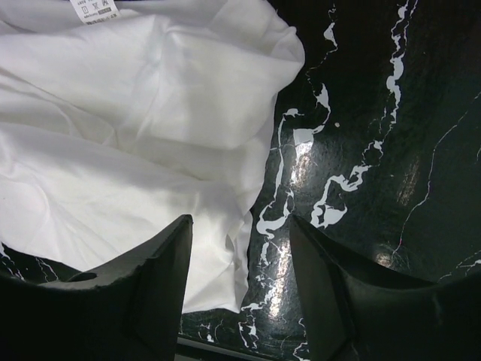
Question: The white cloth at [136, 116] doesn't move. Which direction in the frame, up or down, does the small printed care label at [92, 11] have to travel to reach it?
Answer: down

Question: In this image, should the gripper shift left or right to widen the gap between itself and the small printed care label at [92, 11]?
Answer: right

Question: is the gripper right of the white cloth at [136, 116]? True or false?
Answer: true

